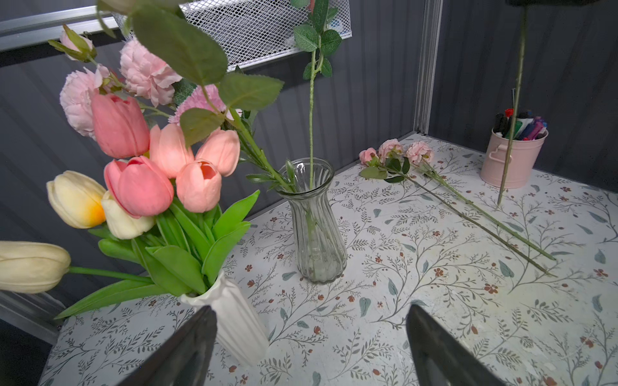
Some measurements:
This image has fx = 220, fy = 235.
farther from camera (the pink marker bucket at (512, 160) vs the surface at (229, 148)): the pink marker bucket at (512, 160)
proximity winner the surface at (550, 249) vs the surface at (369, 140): the surface at (550, 249)
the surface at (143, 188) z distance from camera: 15.6 cm
